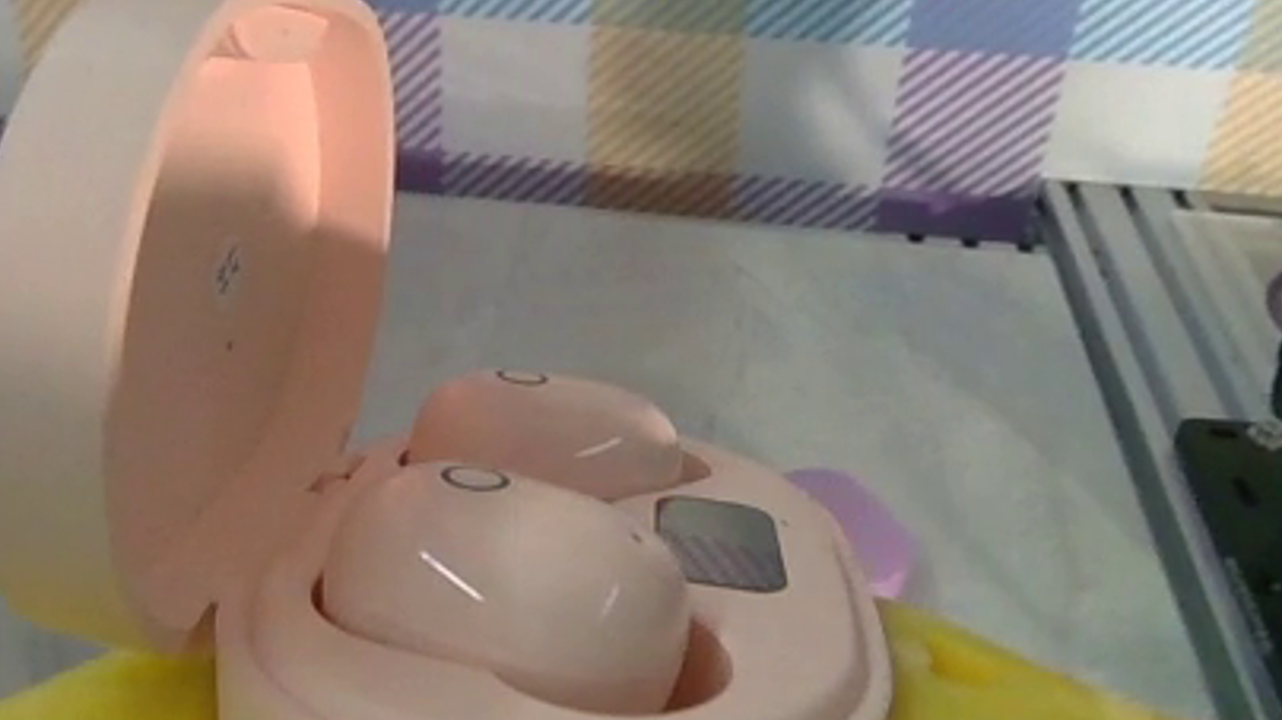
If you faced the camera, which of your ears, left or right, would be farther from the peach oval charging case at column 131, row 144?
left
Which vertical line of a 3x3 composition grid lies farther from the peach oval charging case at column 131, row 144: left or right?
right
